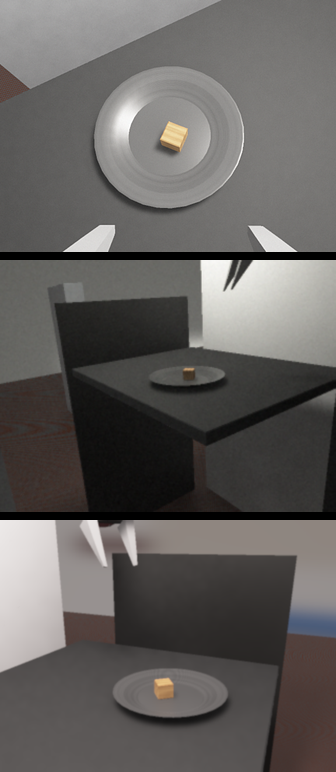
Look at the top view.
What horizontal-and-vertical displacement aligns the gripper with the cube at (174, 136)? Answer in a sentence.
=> I'd say 0.011 meters left and 0.004 meters up.
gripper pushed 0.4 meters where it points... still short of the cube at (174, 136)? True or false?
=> false
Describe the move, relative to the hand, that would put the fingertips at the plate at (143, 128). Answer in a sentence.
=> I'd say 0.061 meters left, 0.011 meters up and 0.288 meters forward.
